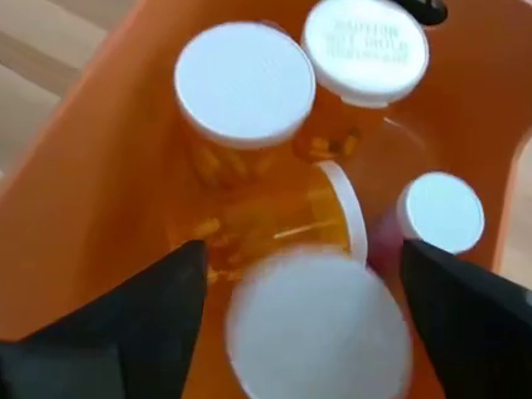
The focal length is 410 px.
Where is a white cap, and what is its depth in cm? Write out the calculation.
Location: (243, 69)
Endpoints: (175, 86), (314, 86)
Apparent size = 314 - 175 = 139 px
Real size: about 4.1 cm
Distance = focal length * real size / apparent size = 410 * 4.1 / 139 = 12.1 cm
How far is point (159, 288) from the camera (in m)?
0.075
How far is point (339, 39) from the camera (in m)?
0.144
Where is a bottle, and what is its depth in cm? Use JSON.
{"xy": [434, 215], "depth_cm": 15.0}
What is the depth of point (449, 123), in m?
0.196
